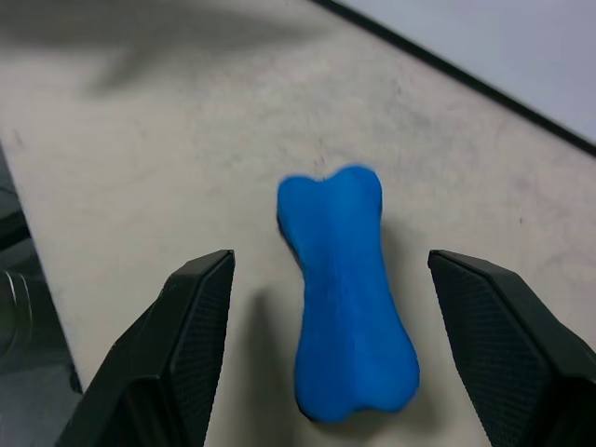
From the camera, how far is the eraser near [345, 299]? Roughly is fine.

approximately 103 mm

whats closer to the camera the point at [321, 332] or the point at [271, 179]

the point at [321, 332]

From this vantage point, how far off is the point at [216, 147]? Roughly is fine.

approximately 156 mm

Depth to the point at [376, 152], please. Roughly is fine.

approximately 161 mm

What distance is the point at [311, 85] from the camera at? Roughly is fine.

approximately 180 mm

What's the length of the vector from the point at [396, 168] to the eraser near [345, 299]? Roughly is fine.

approximately 77 mm

What is the distance between the camera and the point at [396, 168]? Roughly is fine.

approximately 158 mm

